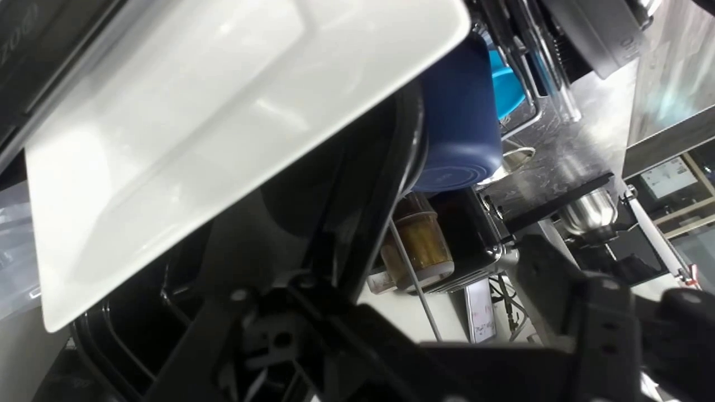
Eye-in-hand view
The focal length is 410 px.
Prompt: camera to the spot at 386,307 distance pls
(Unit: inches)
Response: 35.6 inches

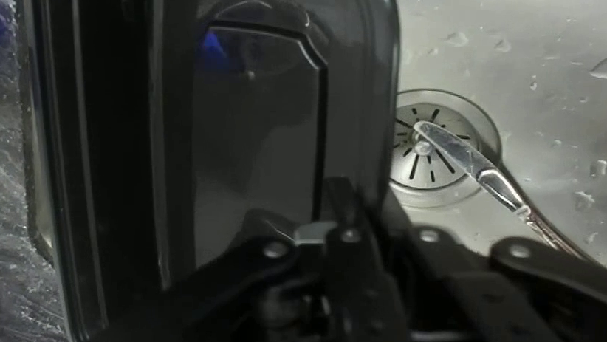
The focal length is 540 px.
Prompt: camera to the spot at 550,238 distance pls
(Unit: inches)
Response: 17.8 inches

